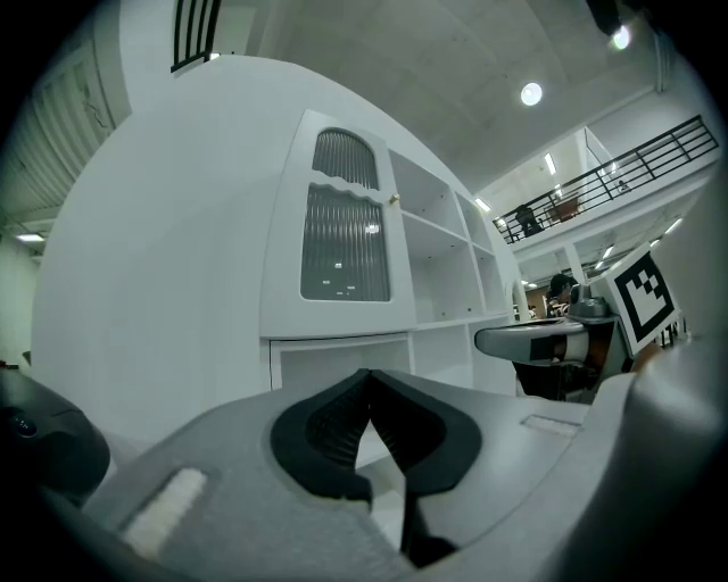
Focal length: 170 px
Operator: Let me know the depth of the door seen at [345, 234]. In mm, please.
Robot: 332 mm
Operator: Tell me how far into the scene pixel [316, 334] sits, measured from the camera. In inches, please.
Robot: 10.1 in
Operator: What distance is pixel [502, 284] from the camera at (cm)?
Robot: 72.9 cm
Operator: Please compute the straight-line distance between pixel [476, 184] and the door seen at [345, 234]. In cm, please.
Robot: 610.1 cm
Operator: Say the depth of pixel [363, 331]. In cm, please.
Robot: 29.3 cm
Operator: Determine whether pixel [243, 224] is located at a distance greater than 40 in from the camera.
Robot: no
